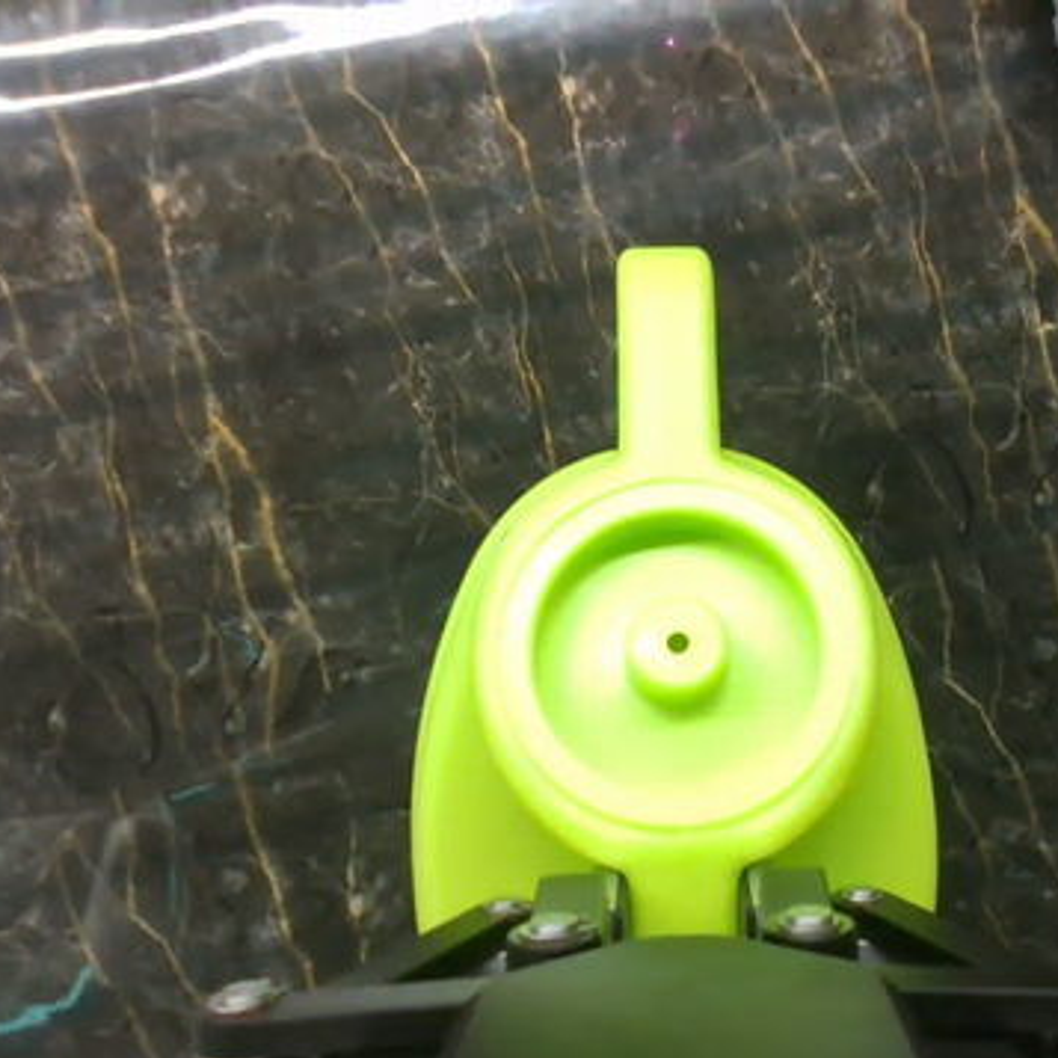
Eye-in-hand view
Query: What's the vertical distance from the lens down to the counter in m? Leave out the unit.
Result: 0.475
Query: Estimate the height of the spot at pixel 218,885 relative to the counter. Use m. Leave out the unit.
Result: 0.000
